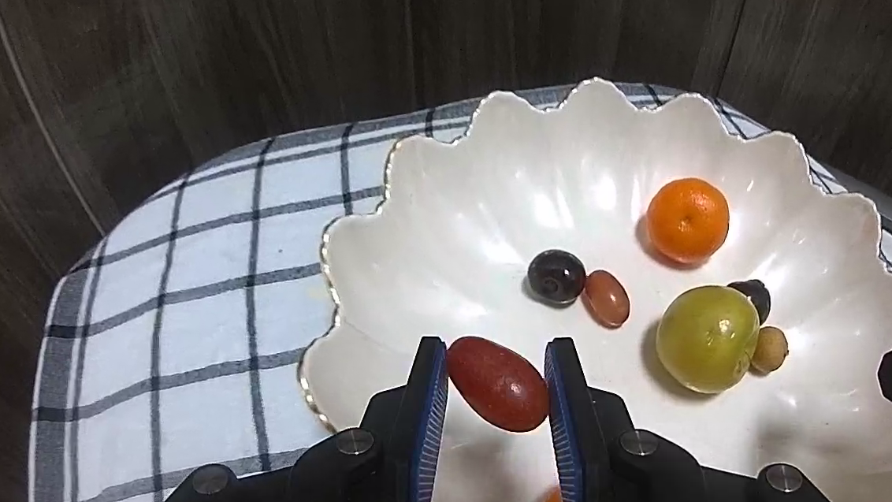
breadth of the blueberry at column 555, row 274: 2.8 cm
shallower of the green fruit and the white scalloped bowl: The green fruit
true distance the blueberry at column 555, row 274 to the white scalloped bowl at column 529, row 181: 6.1 cm
